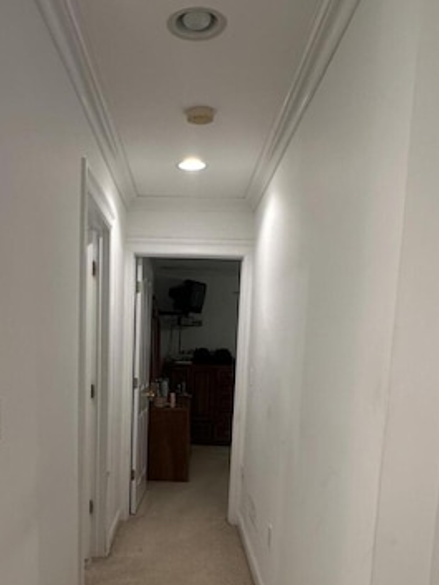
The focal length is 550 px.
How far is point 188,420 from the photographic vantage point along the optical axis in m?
5.42

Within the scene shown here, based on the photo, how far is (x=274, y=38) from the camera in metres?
2.26

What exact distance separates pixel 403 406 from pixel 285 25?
1.46 metres

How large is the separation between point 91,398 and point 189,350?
189 inches

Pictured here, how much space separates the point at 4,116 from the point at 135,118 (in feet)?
4.76

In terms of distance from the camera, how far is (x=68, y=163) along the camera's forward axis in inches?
90.0

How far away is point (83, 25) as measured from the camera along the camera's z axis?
2195 mm

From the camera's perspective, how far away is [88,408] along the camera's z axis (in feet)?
9.40

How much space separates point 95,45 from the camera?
2.31 m

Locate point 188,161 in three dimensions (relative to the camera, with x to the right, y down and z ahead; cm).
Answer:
(-22, -71, 357)

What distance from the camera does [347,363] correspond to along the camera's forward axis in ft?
5.44

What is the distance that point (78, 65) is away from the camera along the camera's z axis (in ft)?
7.79

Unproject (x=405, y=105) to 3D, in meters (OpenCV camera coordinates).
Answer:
(0.40, -0.38, 1.42)

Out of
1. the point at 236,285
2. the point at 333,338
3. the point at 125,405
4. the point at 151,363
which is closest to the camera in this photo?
the point at 333,338

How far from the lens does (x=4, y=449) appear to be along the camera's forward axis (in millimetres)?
1399

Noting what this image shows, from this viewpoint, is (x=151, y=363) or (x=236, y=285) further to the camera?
(x=236, y=285)

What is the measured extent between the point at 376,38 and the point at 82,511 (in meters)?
2.13

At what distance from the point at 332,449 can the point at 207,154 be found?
2.19 m

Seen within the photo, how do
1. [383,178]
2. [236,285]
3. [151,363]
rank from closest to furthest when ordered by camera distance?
[383,178] < [151,363] < [236,285]

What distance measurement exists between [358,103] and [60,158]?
1.04m

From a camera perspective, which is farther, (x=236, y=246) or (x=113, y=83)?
(x=236, y=246)

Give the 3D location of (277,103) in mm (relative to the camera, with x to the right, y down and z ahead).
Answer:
(235, -778, 2782)

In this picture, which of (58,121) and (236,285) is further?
(236,285)
